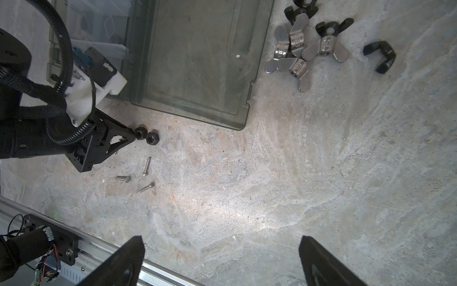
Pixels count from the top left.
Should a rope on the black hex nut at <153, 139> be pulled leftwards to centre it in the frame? No
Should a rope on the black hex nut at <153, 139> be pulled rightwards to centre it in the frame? Yes
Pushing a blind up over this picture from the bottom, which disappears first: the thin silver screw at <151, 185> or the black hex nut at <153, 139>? The thin silver screw
